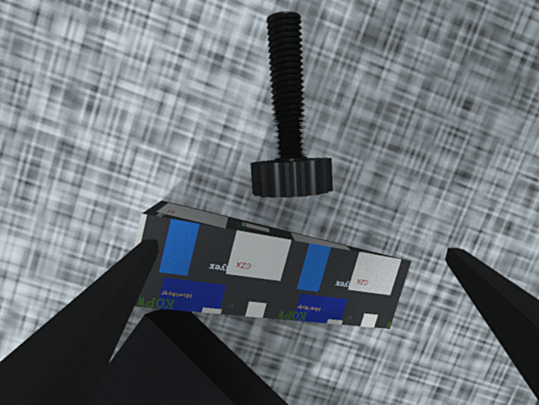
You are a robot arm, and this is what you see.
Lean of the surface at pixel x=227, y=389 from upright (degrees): 0
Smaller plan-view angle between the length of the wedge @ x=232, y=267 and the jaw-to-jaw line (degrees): 13
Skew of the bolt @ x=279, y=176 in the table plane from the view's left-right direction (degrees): 87
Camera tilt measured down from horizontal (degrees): 81
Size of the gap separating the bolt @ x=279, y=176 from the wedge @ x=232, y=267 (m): 0.017
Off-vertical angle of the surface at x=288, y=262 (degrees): 74
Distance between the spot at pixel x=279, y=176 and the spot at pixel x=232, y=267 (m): 0.048
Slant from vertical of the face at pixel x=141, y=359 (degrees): 66
